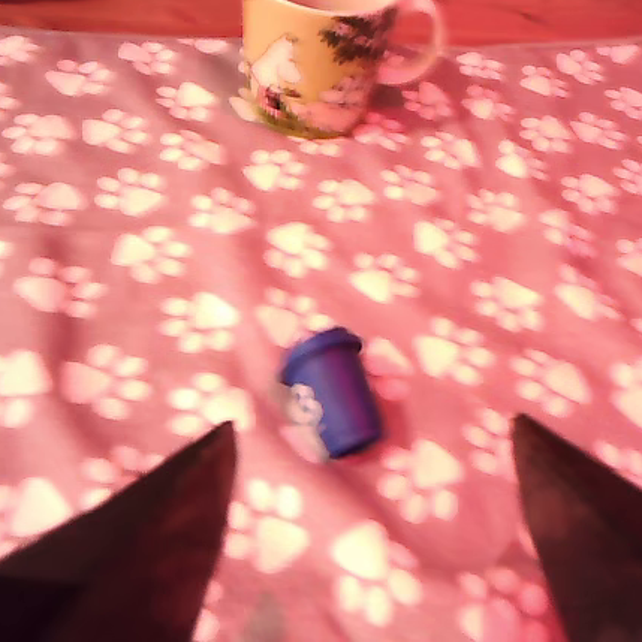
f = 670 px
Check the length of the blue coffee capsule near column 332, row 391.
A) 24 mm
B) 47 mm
B) 47 mm
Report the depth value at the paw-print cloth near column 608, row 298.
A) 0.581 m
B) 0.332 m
B) 0.332 m
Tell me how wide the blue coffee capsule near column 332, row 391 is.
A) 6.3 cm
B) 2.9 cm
B) 2.9 cm
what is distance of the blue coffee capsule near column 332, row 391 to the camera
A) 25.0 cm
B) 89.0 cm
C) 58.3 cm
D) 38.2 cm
A) 25.0 cm
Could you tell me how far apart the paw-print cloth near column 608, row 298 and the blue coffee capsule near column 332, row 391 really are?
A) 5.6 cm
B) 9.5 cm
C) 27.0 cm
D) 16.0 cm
D) 16.0 cm
